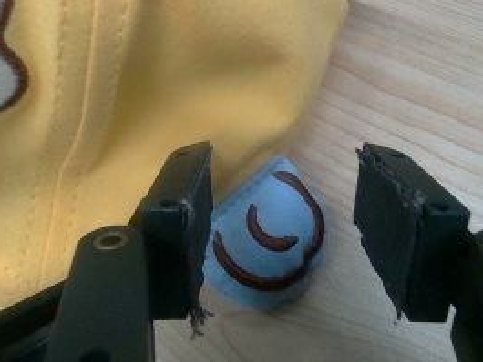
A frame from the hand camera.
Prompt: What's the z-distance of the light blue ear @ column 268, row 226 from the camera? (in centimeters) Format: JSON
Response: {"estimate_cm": 13}

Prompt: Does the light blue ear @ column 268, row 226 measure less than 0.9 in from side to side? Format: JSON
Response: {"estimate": false}

